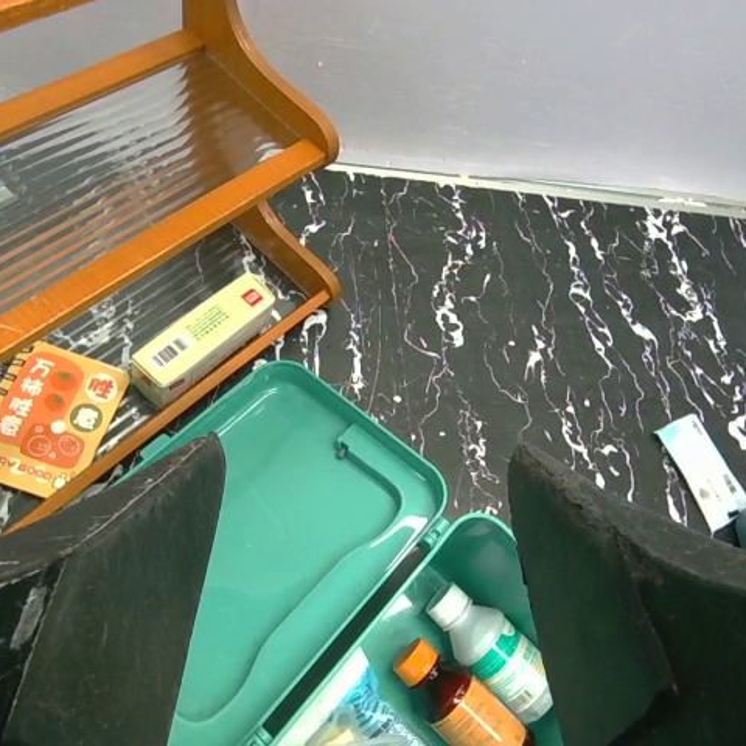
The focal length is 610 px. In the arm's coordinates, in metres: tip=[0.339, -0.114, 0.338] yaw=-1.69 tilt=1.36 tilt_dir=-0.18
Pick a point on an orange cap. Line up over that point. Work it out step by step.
Orange cap: at (417, 659)
Where the gripper would land: (257, 593)
Error right in the image ~ 0.112 m
Error up in the image ~ -0.031 m
Image right, in the arm's axes = (cos(yaw), sin(yaw)) = (cos(-1.69), sin(-1.69)) = (-0.119, -0.993)
Image up, in the arm's axes = (-sin(yaw), cos(yaw)) = (0.993, -0.119)
Move = error right * image right + error up * image up = 0.112 * (-0.119, -0.993) + (-0.031) * (0.993, -0.119) = (-0.044, -0.108) m
New position = tip + move = (0.339, -0.114) + (-0.044, -0.108) = (0.295, -0.222) m
Distance to move = sqrt((-0.044)**2 + (-0.108)**2) = 0.117 m
Lined up before the move (within 0.02 m)? 0.117 >= 0.02, so no
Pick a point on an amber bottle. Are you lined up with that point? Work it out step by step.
Amber bottle: at (465, 714)
Where the gripper would land: (257, 593)
Error right in the image ~ 0.142 m
Error up in the image ~ -0.063 m
Image right, in the arm's axes = (cos(yaw), sin(yaw)) = (cos(-1.69), sin(-1.69)) = (-0.119, -0.993)
Image up, in the arm's axes = (-sin(yaw), cos(yaw)) = (0.993, -0.119)
Move = error right * image right + error up * image up = 0.142 * (-0.119, -0.993) + (-0.063) * (0.993, -0.119) = (-0.079, -0.134) m
New position = tip + move = (0.339, -0.114) + (-0.079, -0.134) = (0.260, -0.248) m
Distance to move = sqrt((-0.079)**2 + (-0.134)**2) = 0.156 m
Lined up (within 0.02 m)? 0.156 >= 0.02, so no
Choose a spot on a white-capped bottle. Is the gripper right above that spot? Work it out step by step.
White-capped bottle: at (490, 645)
Where the gripper would land: (257, 593)
Error right in the image ~ 0.163 m
Error up in the image ~ -0.021 m
Image right, in the arm's axes = (cos(yaw), sin(yaw)) = (cos(-1.69), sin(-1.69)) = (-0.119, -0.993)
Image up, in the arm's axes = (-sin(yaw), cos(yaw)) = (0.993, -0.119)
Move = error right * image right + error up * image up = 0.163 * (-0.119, -0.993) + (-0.021) * (0.993, -0.119) = (-0.040, -0.159) m
New position = tip + move = (0.339, -0.114) + (-0.040, -0.159) = (0.299, -0.273) m
Distance to move = sqrt((-0.040)**2 + (-0.159)**2) = 0.164 m
Lined up (within 0.02 m)? 0.164 >= 0.02, so no
